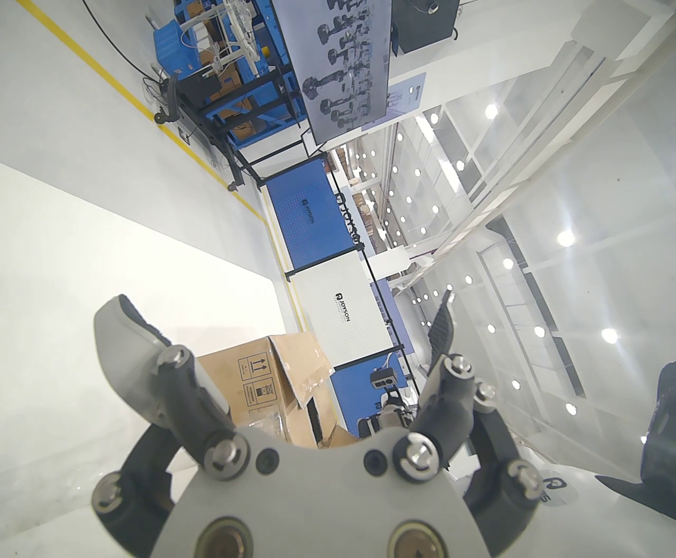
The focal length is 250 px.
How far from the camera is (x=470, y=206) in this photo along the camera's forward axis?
533.6cm

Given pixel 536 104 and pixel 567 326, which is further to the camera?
pixel 567 326

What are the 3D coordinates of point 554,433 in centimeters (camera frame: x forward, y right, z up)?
(492.4, 485.7, -314.0)

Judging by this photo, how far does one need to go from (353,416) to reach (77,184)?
3.29 meters

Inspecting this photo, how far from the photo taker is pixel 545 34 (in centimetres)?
197.4

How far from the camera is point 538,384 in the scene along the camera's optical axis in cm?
518.1

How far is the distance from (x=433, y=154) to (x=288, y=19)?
4.97 metres

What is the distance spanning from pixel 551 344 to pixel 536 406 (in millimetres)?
1670

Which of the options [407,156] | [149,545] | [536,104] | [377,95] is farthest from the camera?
[407,156]

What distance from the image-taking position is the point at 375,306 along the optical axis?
3.17 meters

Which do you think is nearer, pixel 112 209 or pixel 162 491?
pixel 162 491

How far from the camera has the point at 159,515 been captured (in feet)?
0.20

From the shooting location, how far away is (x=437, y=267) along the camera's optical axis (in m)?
7.16

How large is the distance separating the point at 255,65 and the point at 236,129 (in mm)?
851

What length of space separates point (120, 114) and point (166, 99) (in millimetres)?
712

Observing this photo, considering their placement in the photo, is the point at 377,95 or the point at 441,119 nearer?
the point at 377,95

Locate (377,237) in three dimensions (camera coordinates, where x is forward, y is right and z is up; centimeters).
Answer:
(676.0, 145.7, 122.6)

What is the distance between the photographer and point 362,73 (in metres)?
1.75

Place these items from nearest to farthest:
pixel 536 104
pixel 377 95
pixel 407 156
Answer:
pixel 377 95 < pixel 536 104 < pixel 407 156

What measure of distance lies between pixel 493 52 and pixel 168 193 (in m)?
3.02

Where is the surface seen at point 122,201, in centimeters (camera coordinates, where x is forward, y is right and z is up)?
(120.9, -99.5, 40.6)

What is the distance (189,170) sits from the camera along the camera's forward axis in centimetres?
197.9

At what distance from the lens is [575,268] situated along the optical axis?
397.5cm
